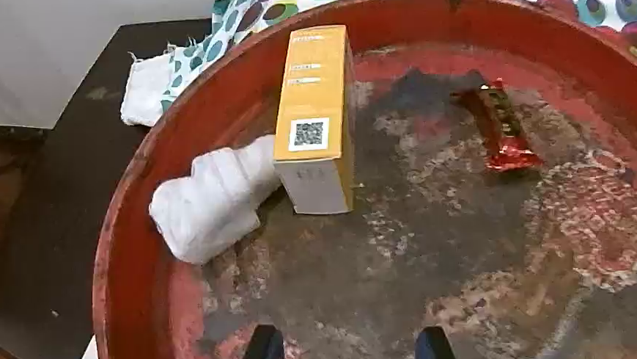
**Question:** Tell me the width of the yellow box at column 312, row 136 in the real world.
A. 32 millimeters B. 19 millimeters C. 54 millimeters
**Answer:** A.

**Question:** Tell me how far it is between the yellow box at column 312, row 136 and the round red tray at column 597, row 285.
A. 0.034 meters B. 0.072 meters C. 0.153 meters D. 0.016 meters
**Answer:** C.

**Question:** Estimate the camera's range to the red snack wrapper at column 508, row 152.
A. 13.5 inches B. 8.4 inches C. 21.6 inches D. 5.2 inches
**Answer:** B.

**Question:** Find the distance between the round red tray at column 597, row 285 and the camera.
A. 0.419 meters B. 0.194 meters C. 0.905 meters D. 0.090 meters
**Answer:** B.

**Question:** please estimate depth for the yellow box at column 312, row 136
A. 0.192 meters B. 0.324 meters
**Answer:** A.

